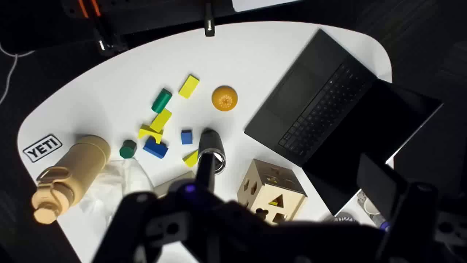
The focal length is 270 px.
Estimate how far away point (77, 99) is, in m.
0.707
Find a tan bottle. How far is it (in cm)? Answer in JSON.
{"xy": [83, 168], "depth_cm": 62.8}
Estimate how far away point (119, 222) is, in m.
0.094
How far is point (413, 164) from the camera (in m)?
1.889
